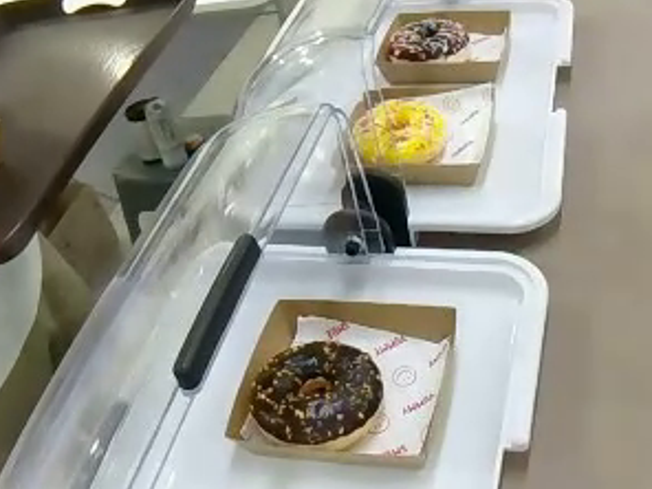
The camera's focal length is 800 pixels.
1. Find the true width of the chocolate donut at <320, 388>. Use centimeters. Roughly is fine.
Edge to edge, the chocolate donut at <320, 388> spans 9 cm.
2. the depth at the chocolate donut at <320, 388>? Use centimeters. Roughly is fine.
The depth at the chocolate donut at <320, 388> is 55 cm.
